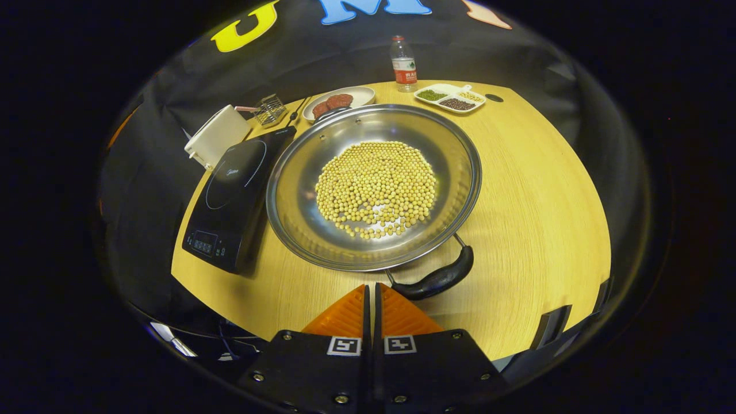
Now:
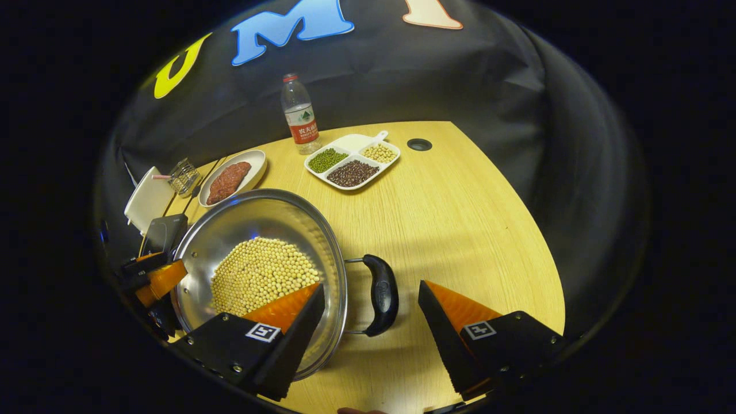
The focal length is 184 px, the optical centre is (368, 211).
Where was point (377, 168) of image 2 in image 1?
[473, 104]
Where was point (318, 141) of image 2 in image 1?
[413, 86]
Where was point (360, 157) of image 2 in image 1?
[458, 96]
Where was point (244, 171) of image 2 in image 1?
[349, 99]
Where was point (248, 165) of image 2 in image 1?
[351, 96]
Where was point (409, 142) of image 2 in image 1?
[486, 95]
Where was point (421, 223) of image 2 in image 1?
[510, 138]
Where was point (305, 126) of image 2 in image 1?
[411, 71]
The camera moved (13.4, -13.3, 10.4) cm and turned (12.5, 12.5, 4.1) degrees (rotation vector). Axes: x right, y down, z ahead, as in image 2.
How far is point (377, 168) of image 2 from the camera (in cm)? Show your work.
Same point in image 1: (473, 104)
Lens distortion: too large to triangulate
Depth by eye: about 30.1 cm
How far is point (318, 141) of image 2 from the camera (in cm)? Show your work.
Same point in image 1: (413, 86)
Lens distortion: too large to triangulate
Depth by eye: about 38.7 cm
